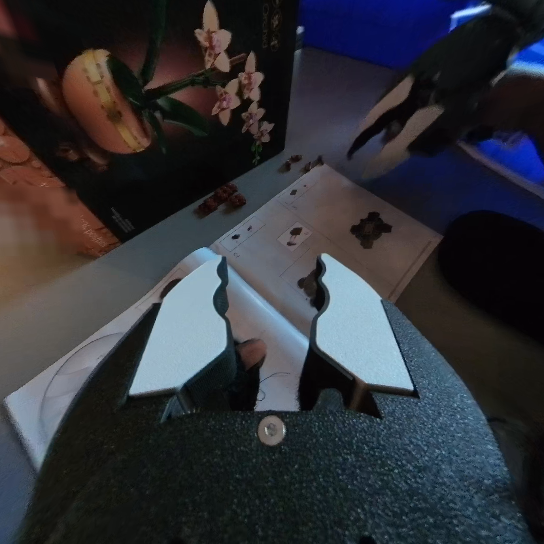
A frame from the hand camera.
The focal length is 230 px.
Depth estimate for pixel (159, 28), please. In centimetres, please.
14.4 cm

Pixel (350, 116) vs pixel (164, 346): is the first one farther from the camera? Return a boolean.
true

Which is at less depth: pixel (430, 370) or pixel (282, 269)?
pixel (430, 370)

